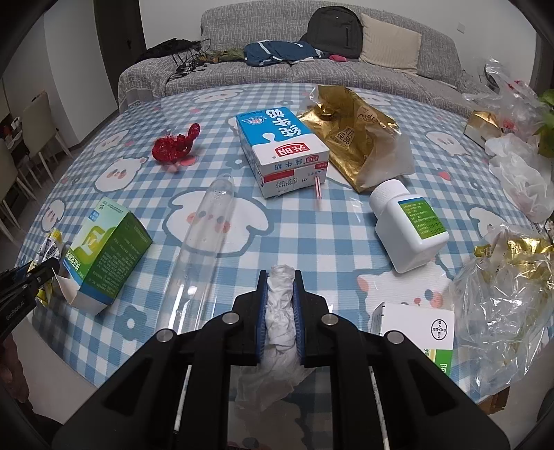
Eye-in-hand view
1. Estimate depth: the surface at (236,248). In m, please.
Depth: 0.169 metres.
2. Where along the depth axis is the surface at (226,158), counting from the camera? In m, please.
About 0.244 metres from the camera.
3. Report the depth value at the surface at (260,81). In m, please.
Close to 0.767 metres.
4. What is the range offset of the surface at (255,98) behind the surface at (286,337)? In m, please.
Approximately 0.283 metres.
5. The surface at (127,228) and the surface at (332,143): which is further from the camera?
Farther: the surface at (332,143)
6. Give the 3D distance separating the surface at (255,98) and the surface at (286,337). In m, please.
It's about 0.417 metres.
